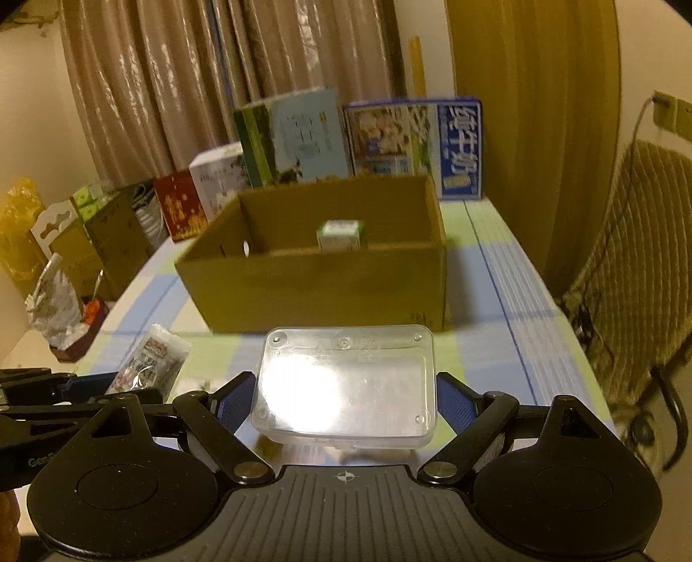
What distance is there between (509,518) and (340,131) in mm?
625

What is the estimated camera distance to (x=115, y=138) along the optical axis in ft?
4.45

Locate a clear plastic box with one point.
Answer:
(346, 384)

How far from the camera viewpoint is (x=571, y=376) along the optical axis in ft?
0.98

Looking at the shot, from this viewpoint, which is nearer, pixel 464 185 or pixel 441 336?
pixel 441 336

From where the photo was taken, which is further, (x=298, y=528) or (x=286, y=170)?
(x=286, y=170)

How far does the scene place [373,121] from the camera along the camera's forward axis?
56.8cm

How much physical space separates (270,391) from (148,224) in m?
1.65

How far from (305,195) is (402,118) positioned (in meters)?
0.26

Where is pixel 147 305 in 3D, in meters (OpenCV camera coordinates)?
(-0.384, 0.013, 0.538)

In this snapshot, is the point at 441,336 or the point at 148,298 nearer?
the point at 441,336

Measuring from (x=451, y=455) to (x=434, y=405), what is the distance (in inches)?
2.15

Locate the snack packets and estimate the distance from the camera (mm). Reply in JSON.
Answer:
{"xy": [149, 365], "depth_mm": 184}

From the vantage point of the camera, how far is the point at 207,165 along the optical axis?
0.59 metres

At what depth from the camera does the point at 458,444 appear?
0.07 meters

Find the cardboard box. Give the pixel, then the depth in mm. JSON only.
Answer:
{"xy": [320, 268], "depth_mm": 344}

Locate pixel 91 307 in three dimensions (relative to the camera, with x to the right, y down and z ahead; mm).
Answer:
(-987, 33, 961)

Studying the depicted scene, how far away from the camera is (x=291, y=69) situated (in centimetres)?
119.0

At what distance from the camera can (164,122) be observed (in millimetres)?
1281

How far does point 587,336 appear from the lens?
0.59 meters
